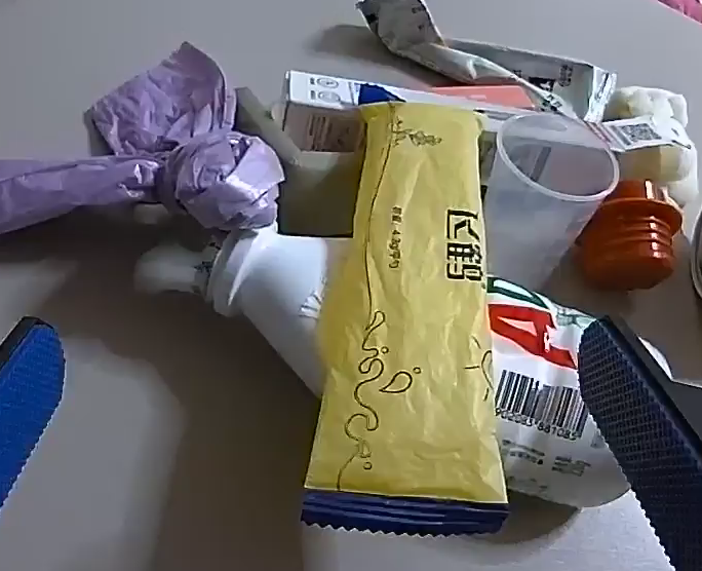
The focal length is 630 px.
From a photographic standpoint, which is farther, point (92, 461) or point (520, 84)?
point (520, 84)

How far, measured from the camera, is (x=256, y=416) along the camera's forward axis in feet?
0.629

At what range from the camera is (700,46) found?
15.29 inches

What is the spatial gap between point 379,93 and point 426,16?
0.093m

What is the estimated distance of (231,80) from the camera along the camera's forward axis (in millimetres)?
290

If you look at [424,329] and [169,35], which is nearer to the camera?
[424,329]

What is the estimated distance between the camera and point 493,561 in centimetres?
17.2

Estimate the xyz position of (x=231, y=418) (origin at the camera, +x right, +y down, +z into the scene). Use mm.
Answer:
(-36, 41, 190)

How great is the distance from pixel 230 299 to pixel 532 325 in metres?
0.088

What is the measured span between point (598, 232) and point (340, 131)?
10.4cm

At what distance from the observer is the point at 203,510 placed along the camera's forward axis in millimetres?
171

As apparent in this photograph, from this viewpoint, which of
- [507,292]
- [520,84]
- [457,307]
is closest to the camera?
[457,307]

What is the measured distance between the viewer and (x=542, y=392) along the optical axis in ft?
0.551

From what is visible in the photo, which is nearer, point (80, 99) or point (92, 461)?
point (92, 461)

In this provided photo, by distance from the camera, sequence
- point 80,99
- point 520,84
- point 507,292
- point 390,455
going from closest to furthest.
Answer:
point 390,455
point 507,292
point 80,99
point 520,84

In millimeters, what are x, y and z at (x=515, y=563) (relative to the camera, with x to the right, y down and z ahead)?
(48, 84, 172)

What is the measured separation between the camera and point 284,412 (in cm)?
19.4

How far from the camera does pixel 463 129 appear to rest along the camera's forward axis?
0.661 feet

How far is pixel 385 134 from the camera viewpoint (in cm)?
19.9

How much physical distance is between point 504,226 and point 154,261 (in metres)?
0.123

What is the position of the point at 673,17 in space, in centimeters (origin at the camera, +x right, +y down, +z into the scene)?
(25.2, -19.3, 41.1)

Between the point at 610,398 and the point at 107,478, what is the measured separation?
5.44 inches

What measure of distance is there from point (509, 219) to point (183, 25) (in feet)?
0.712
